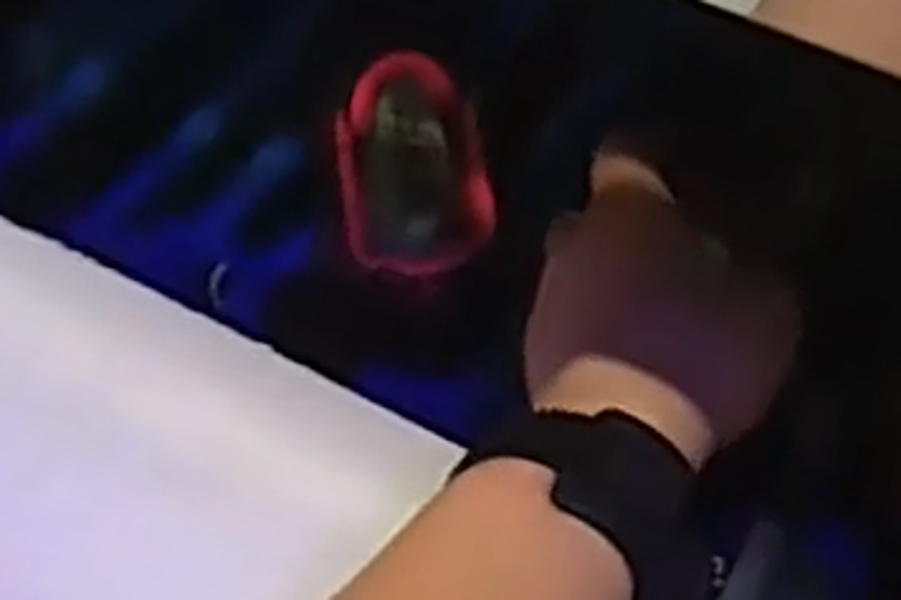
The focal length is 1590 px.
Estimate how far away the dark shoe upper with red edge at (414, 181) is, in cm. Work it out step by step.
Endpoints: (414, 52), (414, 285)
Actual span: about 8.3 cm
Span in pixels = 285 - 52 = 233 px
Depth = focal length * actual span / span in pixels = 1590 * 8.3 / 233 = 56.6 cm
